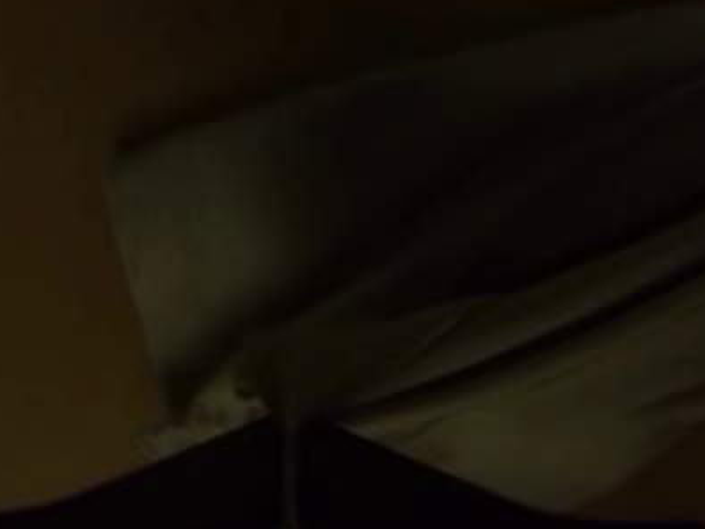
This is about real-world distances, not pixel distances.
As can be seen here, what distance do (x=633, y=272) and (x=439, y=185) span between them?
76 mm

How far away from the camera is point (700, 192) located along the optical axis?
20.2 cm

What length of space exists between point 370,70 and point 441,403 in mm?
112

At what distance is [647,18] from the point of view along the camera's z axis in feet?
0.72

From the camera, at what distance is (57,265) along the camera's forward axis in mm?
182

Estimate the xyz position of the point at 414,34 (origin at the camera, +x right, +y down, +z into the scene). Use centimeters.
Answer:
(2.3, -8.2, 20.7)

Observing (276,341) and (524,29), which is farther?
(524,29)

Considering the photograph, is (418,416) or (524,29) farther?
(524,29)

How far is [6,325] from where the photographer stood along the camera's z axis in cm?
17.8

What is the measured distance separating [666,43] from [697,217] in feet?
0.25

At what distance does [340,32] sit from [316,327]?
0.10m

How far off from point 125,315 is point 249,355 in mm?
48

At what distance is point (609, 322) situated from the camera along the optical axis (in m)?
0.19

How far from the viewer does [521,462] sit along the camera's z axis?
193 millimetres

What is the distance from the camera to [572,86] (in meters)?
0.20

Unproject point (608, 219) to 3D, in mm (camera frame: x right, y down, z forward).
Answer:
(86, -15, 194)

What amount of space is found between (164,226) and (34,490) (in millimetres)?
103

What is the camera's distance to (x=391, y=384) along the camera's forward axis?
0.576ft

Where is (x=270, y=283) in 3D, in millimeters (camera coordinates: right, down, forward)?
(-23, 5, 172)

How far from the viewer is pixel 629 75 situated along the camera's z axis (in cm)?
20.4

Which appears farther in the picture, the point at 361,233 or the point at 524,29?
the point at 524,29
